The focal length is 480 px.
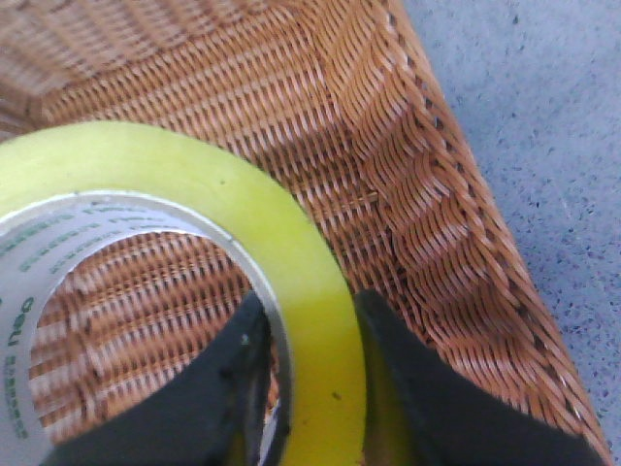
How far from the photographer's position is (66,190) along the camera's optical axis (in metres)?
0.101

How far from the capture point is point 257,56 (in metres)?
0.278

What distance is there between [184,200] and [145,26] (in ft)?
0.709

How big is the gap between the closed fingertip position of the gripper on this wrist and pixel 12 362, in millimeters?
81

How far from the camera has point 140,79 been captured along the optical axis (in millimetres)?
283

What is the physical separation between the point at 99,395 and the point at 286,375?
187 mm

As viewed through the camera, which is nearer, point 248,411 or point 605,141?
point 248,411

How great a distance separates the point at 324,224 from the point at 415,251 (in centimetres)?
4.9

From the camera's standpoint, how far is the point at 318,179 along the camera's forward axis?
0.258 meters

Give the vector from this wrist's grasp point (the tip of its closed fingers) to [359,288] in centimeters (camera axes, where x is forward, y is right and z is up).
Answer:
(12.5, 2.5, -0.5)

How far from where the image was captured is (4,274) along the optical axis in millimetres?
116

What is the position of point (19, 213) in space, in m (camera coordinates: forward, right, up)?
(0.099, -0.060, 0.000)

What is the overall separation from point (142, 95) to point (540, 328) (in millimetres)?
238

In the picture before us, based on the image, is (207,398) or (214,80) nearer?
(207,398)

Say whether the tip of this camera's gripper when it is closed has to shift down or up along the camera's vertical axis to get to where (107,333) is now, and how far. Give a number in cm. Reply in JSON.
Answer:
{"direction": "down", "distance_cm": 3.0}

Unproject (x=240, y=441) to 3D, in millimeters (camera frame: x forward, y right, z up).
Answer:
(76, -11, -36)

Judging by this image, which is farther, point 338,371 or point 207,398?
point 338,371

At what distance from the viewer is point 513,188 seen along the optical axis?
0.260 meters

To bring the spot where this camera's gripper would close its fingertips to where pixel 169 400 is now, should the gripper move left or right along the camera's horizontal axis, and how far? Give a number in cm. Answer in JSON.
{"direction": "left", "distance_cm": 1.9}

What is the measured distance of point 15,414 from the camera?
130 mm

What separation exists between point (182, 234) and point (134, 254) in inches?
1.13

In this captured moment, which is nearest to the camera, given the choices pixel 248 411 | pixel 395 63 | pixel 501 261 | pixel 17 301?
pixel 248 411

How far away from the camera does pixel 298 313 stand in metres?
0.100

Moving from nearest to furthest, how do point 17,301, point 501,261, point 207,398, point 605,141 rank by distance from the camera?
point 207,398 < point 17,301 < point 501,261 < point 605,141

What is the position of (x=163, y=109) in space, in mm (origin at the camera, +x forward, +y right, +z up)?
(278, -85, 60)

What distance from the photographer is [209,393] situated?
0.068m

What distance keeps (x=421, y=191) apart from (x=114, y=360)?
0.580 ft
